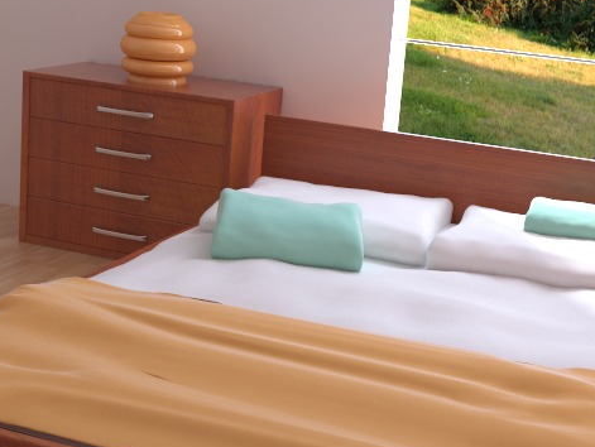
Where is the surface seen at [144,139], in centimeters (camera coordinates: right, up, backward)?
(-52, 29, -383)

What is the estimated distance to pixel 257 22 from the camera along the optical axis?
4018 millimetres

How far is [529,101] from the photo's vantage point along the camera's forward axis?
18.9 feet

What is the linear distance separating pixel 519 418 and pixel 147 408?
0.68m

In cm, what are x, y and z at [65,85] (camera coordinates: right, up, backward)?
(-80, 48, -390)

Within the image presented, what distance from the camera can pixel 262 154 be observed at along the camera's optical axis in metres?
3.85

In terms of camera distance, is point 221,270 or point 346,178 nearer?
point 221,270

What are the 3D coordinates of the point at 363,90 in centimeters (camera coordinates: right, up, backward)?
(23, 47, -393)

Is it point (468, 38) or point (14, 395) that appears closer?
point (14, 395)

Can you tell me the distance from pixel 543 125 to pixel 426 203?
2.53 metres

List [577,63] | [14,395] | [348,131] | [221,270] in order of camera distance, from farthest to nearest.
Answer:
[577,63], [348,131], [221,270], [14,395]

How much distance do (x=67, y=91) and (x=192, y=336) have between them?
177 centimetres

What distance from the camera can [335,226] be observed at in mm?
3021

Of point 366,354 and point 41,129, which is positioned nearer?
point 366,354

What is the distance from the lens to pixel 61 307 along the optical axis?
245cm

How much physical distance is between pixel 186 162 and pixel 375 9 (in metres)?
0.84

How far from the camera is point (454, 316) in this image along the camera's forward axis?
268 centimetres

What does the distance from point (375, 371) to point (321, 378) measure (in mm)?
123

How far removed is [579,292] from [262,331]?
949 mm

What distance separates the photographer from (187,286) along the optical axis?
2.76 m

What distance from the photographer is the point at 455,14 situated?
18.9ft

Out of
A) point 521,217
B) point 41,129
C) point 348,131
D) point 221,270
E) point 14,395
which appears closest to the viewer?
point 14,395

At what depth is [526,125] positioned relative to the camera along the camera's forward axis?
580cm
